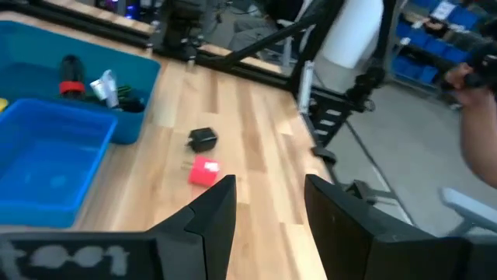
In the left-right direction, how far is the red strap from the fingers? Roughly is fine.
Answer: 0.29 meters to the left
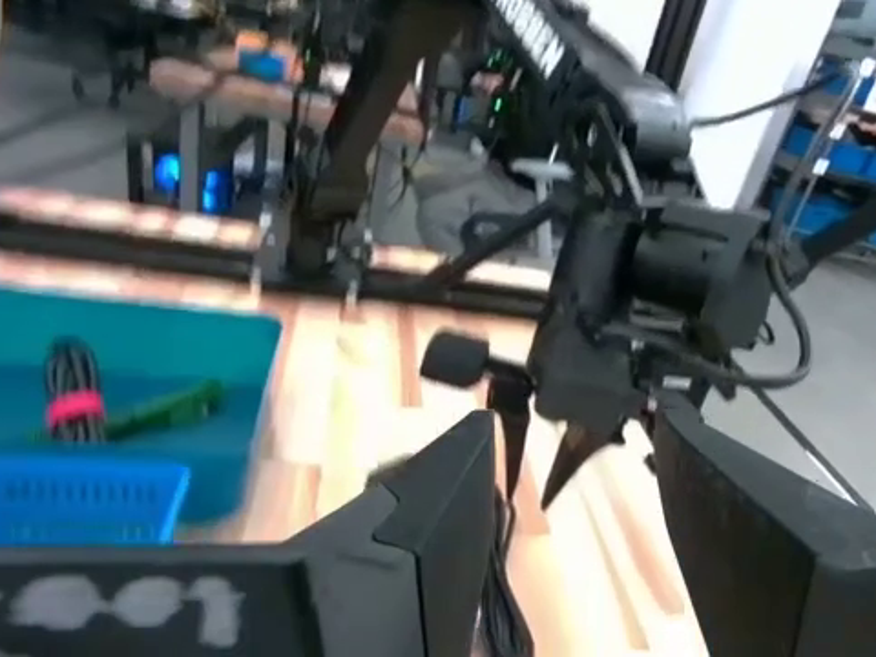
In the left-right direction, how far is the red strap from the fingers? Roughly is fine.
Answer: 0.32 meters to the left
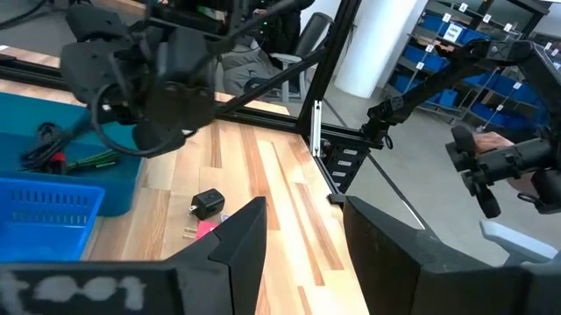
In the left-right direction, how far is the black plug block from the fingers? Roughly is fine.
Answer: 0.12 meters to the left
